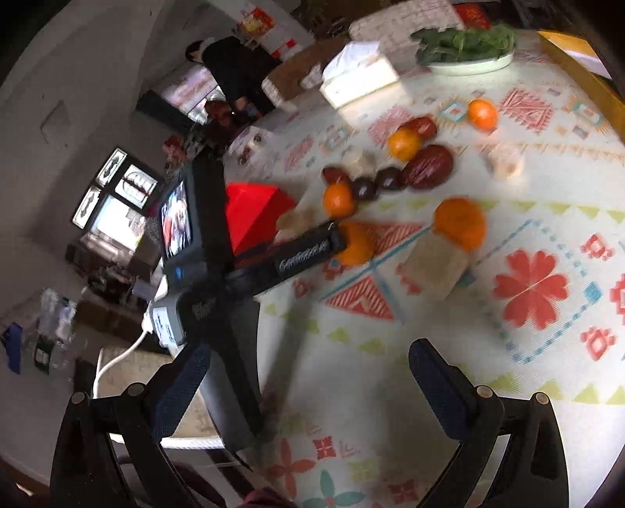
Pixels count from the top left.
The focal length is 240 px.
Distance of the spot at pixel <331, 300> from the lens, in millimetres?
197 mm
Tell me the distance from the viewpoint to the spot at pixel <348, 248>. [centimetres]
16.9 cm
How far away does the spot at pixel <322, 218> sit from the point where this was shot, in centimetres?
25.6 cm
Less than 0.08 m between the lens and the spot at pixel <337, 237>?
nope
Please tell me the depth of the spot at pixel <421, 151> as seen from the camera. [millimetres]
163 mm
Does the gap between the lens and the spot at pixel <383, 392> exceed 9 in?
nope
